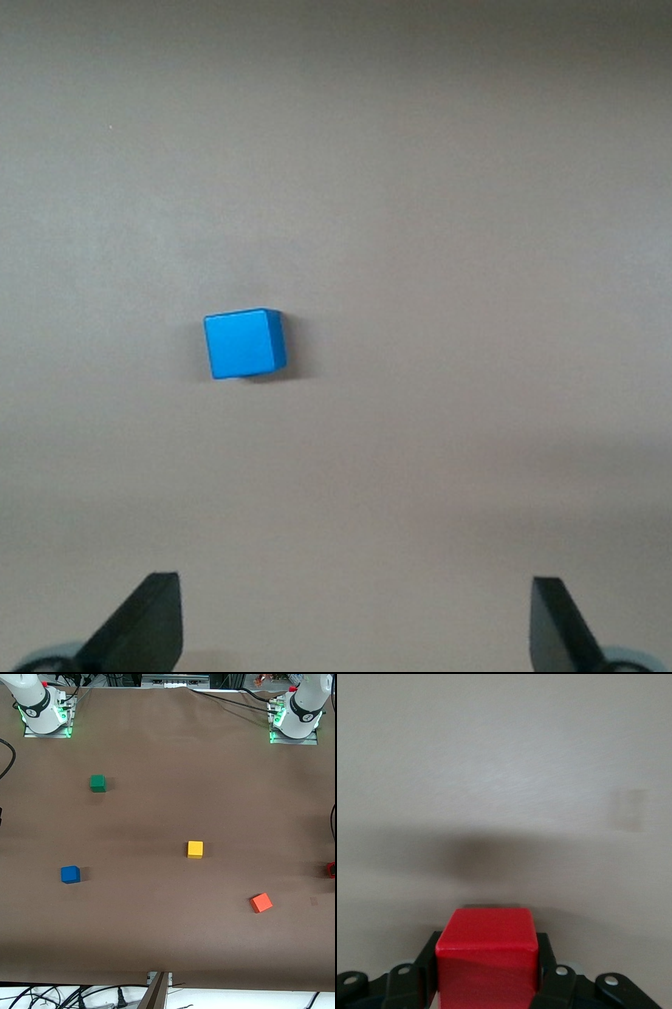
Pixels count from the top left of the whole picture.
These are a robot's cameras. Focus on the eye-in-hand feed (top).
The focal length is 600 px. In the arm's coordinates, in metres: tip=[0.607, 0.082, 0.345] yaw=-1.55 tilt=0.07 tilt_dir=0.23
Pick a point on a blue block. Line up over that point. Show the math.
Blue block: at (242, 341)
Where the gripper would land: (391, 424)
Offset right in the picture ≈ -0.110 m
Offset up in the picture ≈ 0.072 m
Picture right, in the arm's axes = (cos(yaw), sin(yaw)) = (cos(-1.55), sin(-1.55)) = (0.021, -1.000)
Picture up, in the arm's axes = (-sin(yaw), cos(yaw)) = (1.000, 0.021)
Move = offset right * picture right + offset up * picture up = -0.110 * (0.021, -1.000) + 0.072 * (1.000, 0.021) = (0.070, 0.112) m
Goal = tip + move = (0.607, 0.082) + (0.070, 0.112) = (0.677, 0.194) m
Distance to move = sqrt(0.070^2 + 0.112^2) = 0.132 m
Lined up already (within 0.02 m)? 0.132 >= 0.02, so no
